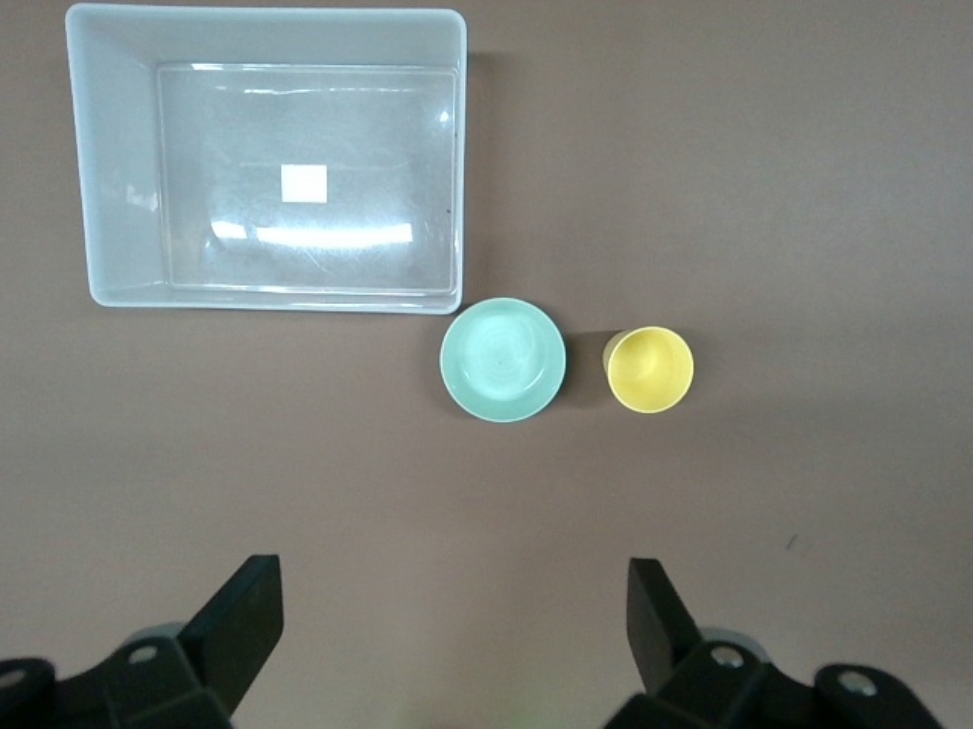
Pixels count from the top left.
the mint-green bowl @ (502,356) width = 12.3 cm
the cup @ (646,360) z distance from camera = 60.0 cm
